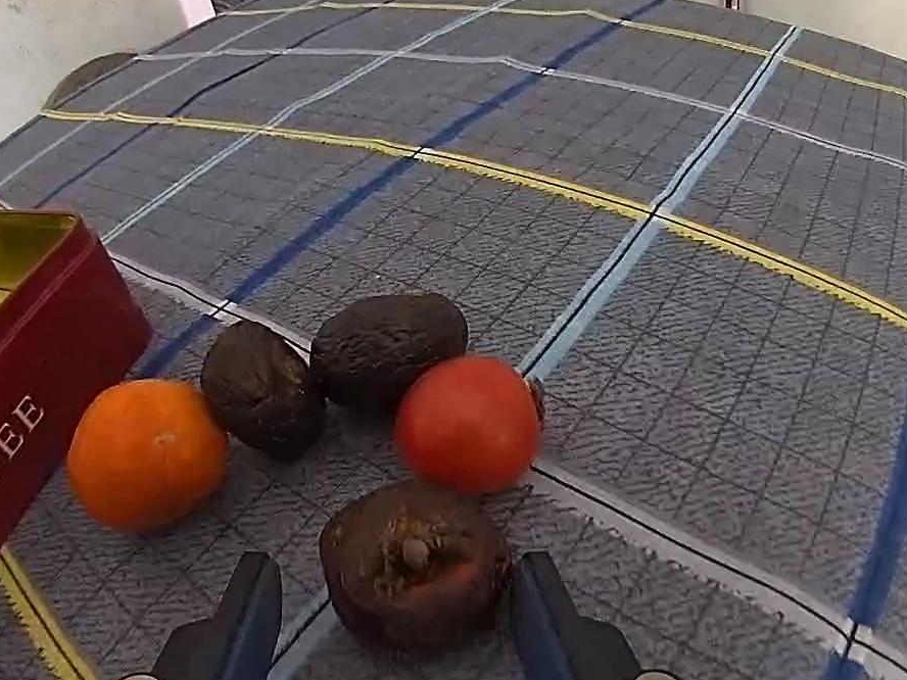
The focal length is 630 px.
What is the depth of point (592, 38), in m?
0.32
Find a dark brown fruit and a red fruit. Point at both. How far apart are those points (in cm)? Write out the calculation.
Dark brown fruit: at (416, 579), depth ≈ 11.3 cm
Red fruit: at (467, 423), depth ≈ 12.7 cm
Gap in the image plane ≈ 3.0 cm
Depth gap = 12.7 - 11.3 = 1.4 cm
Distance = √(gap in the image plane² + depth gap²) = √(3.0² + 1.4²) = 3.3 cm
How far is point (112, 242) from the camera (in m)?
0.26
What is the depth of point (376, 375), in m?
0.14
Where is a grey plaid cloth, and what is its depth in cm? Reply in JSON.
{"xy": [807, 349], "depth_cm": 14.8}
